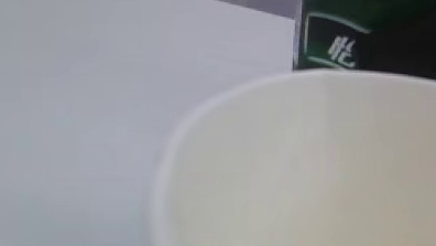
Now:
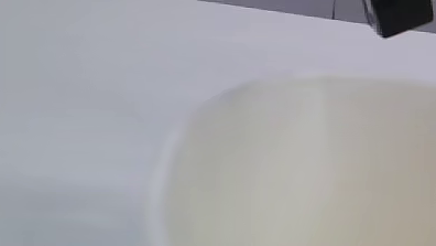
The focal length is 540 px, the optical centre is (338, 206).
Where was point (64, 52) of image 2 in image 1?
[140, 30]
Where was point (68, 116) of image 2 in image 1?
[143, 83]
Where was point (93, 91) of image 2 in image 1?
[164, 65]
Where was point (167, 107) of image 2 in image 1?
[228, 87]
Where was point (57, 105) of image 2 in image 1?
[134, 73]
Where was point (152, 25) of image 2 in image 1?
[217, 17]
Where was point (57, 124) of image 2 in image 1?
[134, 89]
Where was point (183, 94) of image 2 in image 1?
[241, 77]
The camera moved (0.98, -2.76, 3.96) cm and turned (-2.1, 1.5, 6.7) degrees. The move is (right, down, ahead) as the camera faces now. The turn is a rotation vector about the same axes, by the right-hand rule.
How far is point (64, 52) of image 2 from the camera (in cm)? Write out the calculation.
Match in image 1: (140, 30)
Lens distortion: small
Without the rotation = (140, 30) rotated by (2.1, -1.5, -6.7) degrees = (100, 32)
Parallax in x = 100 - 64 = 36 px
Pixels from centre = 100 - 338 = -238 px
Depth = (focal length × move right - pixels from centre × move ahead) / parallax = (540 × 0.98 - (-238) × 3.96) / 36 = (529.2 - (-942.48)) / 36 = 1471.68 / 36 = 40.9 cm
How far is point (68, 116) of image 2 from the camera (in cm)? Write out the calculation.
Match in image 1: (143, 83)
Lens distortion: small
Without the rotation = (143, 83) rotated by (2.1, -1.5, -6.7) degrees = (111, 86)
Parallax in x = 111 - 68 = 43 px
Pixels from centre = 111 - 338 = -227 px
Depth = (focal length × move right - pixels from centre × move ahead) / parallax = (540 × 0.98 - (-227) × 3.96) / 43 = (529.2 - (-898.92)) / 43 = 1428.12 / 43 = 33.2 cm
